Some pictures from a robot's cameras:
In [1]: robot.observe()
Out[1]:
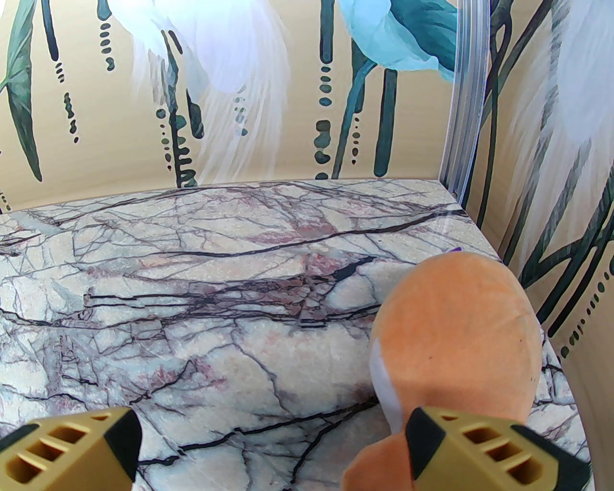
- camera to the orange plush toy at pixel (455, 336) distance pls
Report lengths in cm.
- That's 12.6 cm.
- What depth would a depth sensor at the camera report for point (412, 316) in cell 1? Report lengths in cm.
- Somewhere near 14.3 cm.
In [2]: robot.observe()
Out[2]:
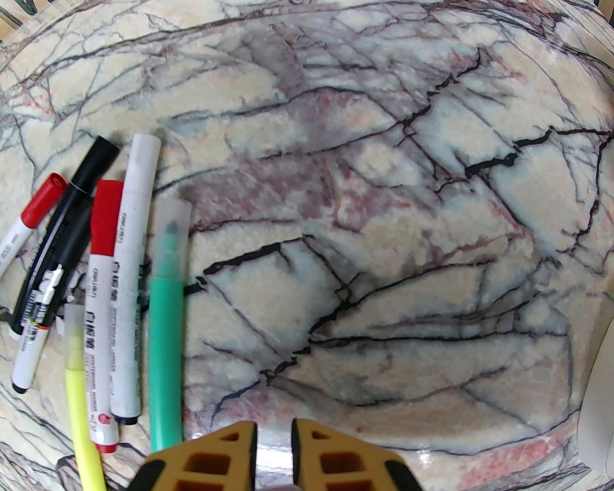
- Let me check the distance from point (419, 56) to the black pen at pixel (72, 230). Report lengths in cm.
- I get 21.0 cm.
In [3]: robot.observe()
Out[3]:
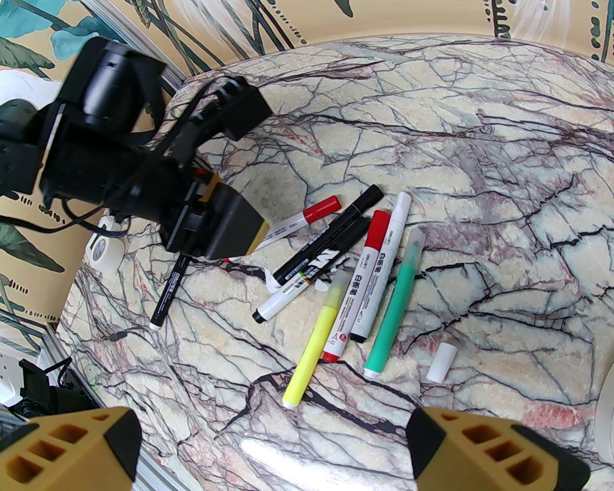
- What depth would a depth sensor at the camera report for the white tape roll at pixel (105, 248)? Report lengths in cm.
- I'd say 48.7 cm.
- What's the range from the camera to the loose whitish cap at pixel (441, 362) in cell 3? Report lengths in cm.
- Close to 21.1 cm.
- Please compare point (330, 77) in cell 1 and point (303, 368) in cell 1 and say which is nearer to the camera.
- Point (303, 368) in cell 1 is nearer.
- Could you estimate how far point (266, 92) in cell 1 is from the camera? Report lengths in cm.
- 37.5 cm, roughly.
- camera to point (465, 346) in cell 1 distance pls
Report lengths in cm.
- I'd estimate 12.1 cm.
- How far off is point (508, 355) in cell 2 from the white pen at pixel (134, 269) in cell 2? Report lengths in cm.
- About 17.5 cm apart.
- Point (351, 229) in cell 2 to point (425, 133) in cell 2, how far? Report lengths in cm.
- Roughly 5.9 cm.
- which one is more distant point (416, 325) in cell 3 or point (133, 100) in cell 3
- Point (416, 325) in cell 3 lies farther out.
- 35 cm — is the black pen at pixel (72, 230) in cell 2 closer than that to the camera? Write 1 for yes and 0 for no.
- 1
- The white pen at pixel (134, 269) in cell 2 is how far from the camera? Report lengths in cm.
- Roughly 13.7 cm.
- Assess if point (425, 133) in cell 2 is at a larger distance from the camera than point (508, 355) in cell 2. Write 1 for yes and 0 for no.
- 1
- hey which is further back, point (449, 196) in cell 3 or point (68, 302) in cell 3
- Point (68, 302) in cell 3 is more distant.
